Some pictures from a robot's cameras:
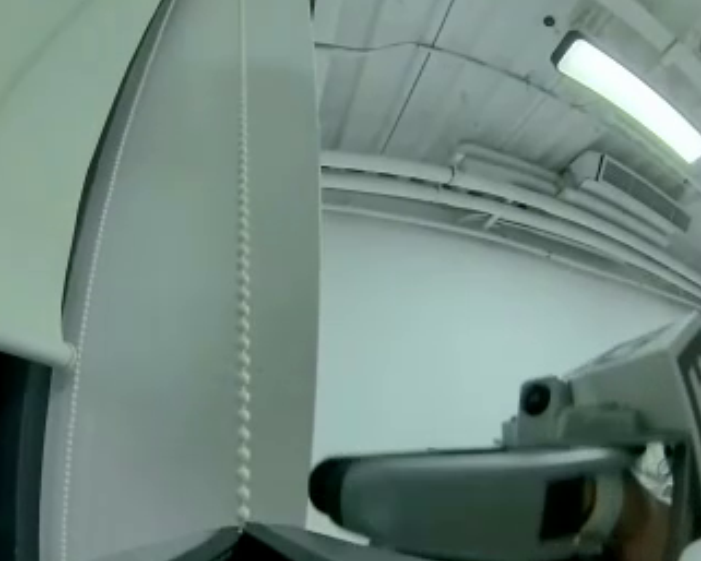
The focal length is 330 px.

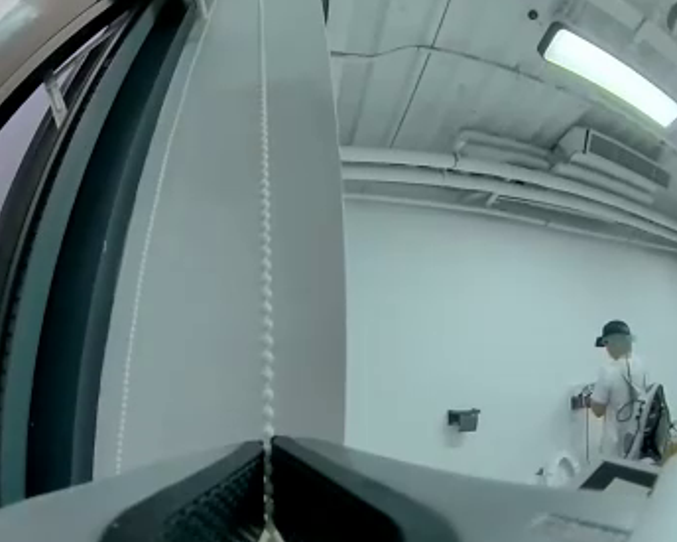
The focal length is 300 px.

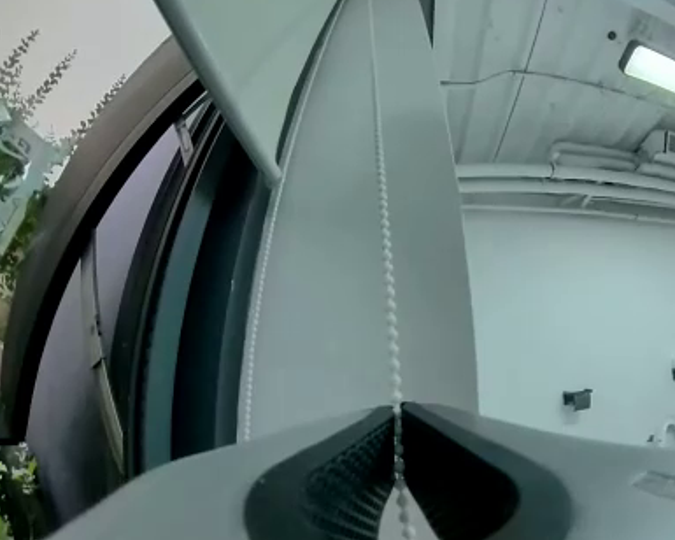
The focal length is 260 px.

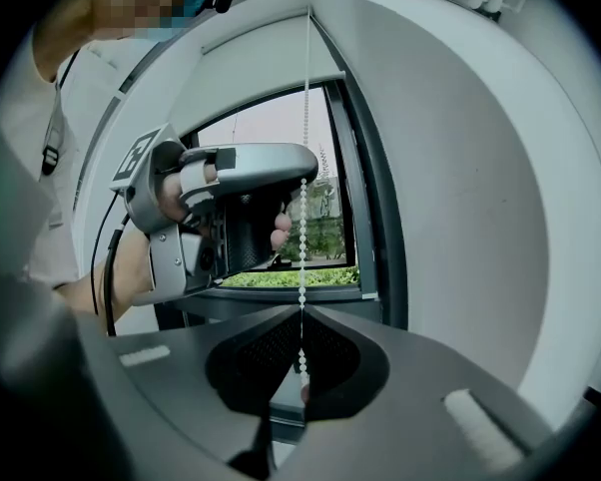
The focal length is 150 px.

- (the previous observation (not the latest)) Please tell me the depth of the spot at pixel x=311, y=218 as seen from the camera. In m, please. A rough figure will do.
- 0.31 m
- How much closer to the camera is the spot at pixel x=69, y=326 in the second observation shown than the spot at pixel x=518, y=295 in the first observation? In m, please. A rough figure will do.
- 2.22 m
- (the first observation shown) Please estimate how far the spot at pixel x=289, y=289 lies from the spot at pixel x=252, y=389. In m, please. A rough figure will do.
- 0.09 m
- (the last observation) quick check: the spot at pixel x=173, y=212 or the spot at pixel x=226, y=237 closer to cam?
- The spot at pixel x=173, y=212
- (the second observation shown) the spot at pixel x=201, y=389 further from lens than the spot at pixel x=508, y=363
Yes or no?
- No
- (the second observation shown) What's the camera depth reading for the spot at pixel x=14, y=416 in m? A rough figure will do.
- 0.12 m
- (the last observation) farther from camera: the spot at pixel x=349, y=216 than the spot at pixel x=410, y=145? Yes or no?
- Yes
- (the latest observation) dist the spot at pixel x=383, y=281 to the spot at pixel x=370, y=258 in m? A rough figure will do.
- 0.05 m
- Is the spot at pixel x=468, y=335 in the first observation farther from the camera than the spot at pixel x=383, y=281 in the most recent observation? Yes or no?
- Yes
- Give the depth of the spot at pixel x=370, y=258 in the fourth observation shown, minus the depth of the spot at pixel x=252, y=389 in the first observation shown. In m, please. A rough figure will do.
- 0.05 m
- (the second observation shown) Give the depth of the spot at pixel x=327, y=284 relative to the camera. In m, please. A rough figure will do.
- 0.28 m
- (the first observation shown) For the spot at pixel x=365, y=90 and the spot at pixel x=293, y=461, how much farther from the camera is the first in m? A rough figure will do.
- 1.57 m
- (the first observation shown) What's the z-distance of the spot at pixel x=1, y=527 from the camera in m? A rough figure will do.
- 0.10 m
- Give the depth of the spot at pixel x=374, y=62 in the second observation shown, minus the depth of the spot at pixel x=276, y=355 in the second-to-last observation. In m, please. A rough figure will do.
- 1.26 m
